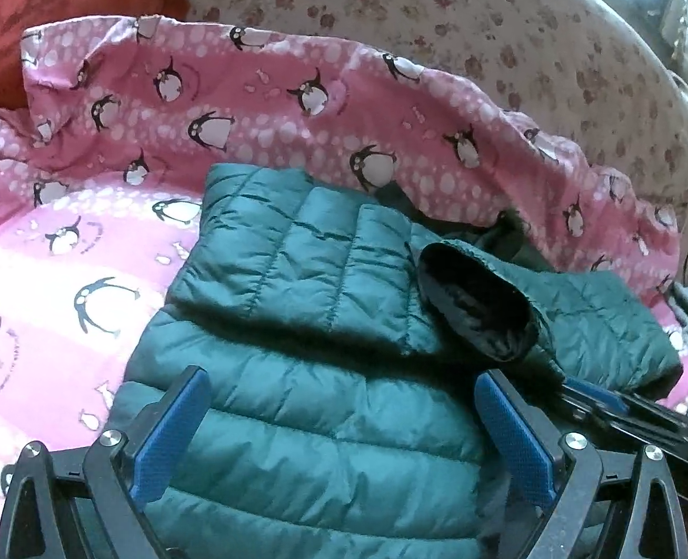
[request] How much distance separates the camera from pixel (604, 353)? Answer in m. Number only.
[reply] 0.199
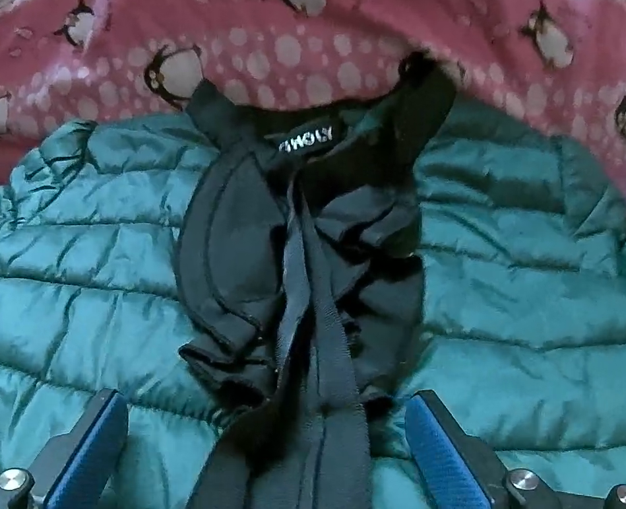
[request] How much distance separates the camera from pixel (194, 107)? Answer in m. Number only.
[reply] 0.270
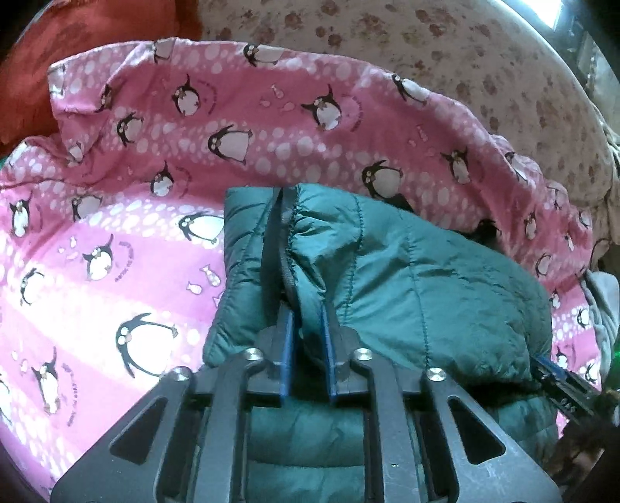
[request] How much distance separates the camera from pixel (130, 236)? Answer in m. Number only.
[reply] 0.201
